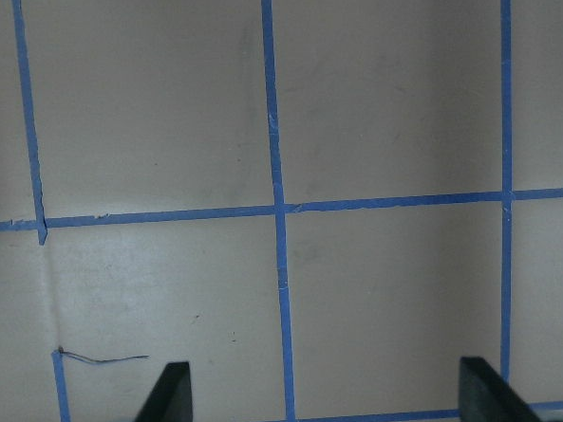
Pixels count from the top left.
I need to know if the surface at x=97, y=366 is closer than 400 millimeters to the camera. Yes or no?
No.
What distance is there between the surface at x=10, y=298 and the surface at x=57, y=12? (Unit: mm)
296
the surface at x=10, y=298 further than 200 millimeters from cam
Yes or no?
Yes.
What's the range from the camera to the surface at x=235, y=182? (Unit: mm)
454
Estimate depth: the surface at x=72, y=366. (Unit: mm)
480
